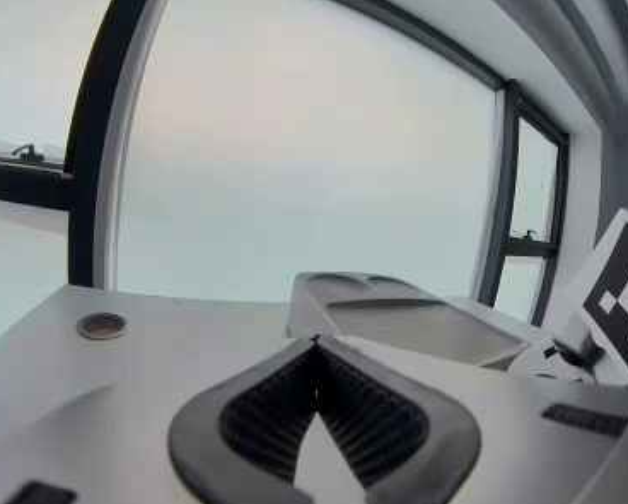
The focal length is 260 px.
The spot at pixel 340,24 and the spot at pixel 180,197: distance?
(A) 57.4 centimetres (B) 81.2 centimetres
(B)
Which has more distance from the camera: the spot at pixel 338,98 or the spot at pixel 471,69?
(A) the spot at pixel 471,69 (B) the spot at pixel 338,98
(A)
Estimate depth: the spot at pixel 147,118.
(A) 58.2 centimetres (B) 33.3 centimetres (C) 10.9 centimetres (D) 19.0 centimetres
(A)
